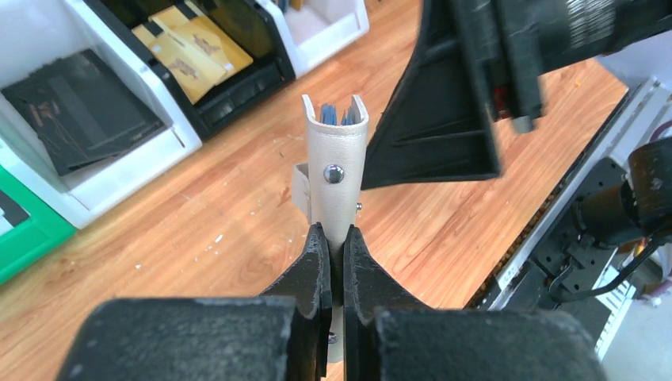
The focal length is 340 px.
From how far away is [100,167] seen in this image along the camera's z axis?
0.296 m

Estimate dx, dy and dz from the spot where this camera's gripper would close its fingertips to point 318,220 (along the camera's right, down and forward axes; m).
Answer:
(-0.007, -0.008, -0.023)

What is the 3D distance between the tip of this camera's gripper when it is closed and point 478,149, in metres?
0.080

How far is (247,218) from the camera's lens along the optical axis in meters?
0.329

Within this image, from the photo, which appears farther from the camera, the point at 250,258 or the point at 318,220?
the point at 250,258

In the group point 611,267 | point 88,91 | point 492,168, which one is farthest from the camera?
point 611,267

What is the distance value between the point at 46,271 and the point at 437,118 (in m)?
0.328

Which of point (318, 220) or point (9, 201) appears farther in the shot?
point (9, 201)

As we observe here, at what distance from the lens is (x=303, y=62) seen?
362 mm

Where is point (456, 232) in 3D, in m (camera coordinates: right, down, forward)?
(0.123, 0.041, 0.370)

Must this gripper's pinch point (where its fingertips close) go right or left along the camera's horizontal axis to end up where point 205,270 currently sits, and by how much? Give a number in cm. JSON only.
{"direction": "left", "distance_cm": 12.1}

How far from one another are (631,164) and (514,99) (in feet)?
0.857

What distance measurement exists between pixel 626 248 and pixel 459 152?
371mm

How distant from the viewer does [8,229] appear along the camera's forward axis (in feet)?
0.876

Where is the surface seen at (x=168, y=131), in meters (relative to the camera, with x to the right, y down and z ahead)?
(-0.151, -0.054, 0.297)

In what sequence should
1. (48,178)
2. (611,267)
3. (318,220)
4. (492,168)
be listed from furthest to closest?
(611,267) > (48,178) > (492,168) > (318,220)

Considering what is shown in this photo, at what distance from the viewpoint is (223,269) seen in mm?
308

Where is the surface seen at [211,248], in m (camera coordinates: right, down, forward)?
(-0.120, 0.049, 0.313)

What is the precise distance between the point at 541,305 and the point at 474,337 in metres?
0.396

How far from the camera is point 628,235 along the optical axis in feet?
1.169

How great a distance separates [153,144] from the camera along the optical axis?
29.1 centimetres

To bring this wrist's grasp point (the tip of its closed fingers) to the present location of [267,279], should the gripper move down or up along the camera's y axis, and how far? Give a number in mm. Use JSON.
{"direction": "down", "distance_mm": 61}

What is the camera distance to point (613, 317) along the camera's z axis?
14.46 inches

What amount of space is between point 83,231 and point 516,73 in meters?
0.347

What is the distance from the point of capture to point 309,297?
0.077 meters

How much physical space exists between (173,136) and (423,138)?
0.755ft
